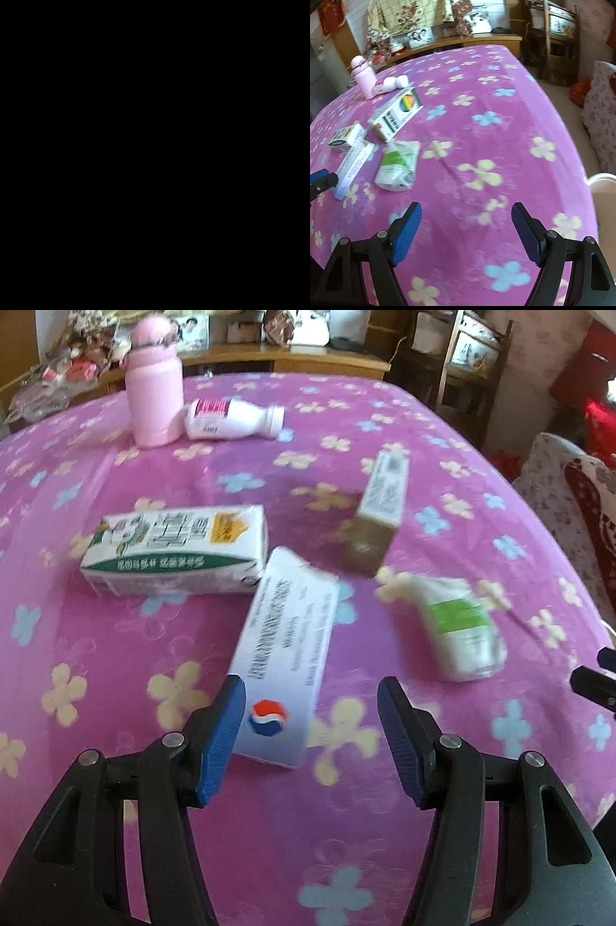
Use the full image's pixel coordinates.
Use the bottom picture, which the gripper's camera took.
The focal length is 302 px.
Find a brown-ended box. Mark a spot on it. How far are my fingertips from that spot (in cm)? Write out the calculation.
Where the fingertips would meet: pixel (310, 690), depth ≈ 13.1 cm
Brown-ended box: pixel (378, 513), depth ≈ 17.5 cm
Ahead = object depth − fingertip depth = 17.5 − 13.1 = 4.4 cm
Right of the fingertips ≈ 4.2 cm
Down from the fingertips ≈ -9.6 cm
Total distance = √(ahead² + right² + down²) = √(4.4² + 4.2² + (-9.6)²) = 11.4 cm
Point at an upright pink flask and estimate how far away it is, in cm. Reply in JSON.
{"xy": [154, 386], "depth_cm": 22.3}
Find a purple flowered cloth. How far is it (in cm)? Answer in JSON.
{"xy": [120, 644], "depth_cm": 16.0}
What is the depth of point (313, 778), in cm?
13.7
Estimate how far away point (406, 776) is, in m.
0.075
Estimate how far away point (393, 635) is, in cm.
18.8
